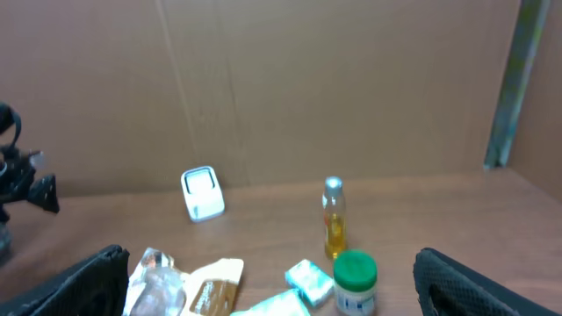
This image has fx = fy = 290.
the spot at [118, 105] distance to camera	79.5 centimetres
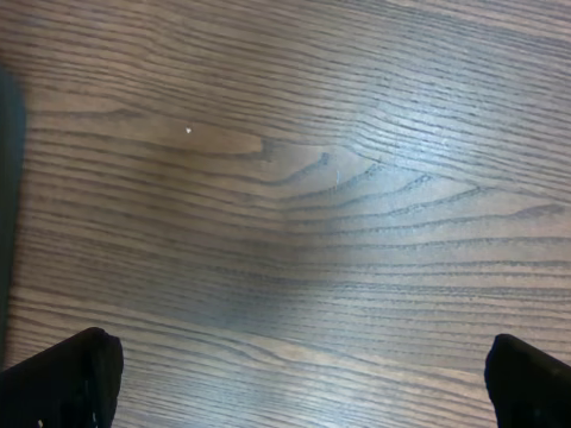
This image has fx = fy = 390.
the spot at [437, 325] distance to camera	24.4 centimetres
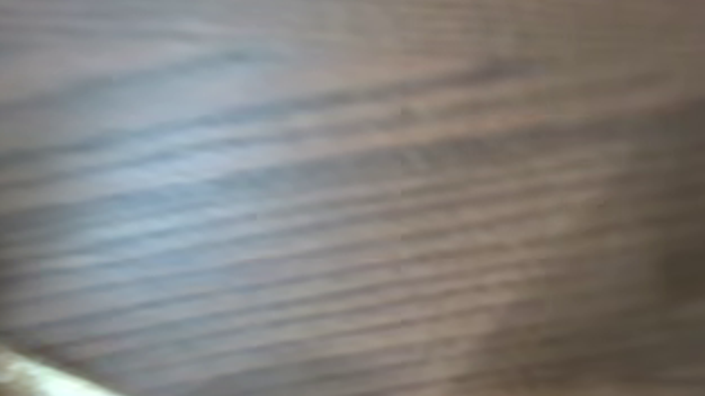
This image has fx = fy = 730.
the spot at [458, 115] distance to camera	27.2 centimetres
